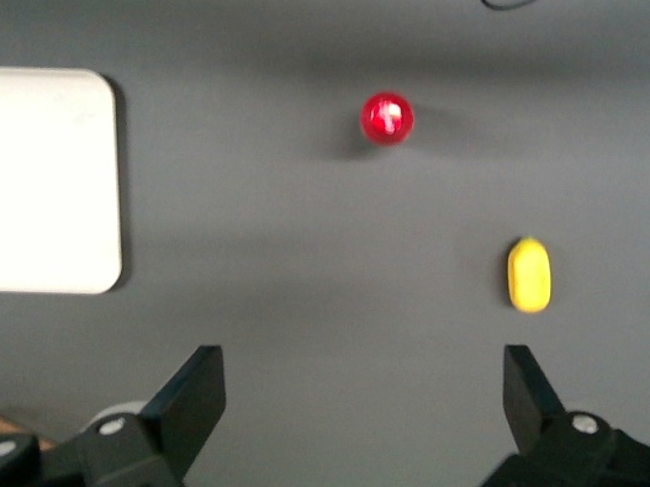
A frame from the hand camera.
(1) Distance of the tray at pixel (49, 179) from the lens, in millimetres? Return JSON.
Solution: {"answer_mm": 564}
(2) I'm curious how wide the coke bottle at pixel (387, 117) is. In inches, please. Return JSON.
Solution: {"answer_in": 1.9}
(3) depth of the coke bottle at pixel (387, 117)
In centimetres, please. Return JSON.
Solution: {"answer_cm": 40.6}
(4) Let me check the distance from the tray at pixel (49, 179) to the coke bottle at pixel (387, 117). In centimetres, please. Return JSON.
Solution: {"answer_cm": 43.7}
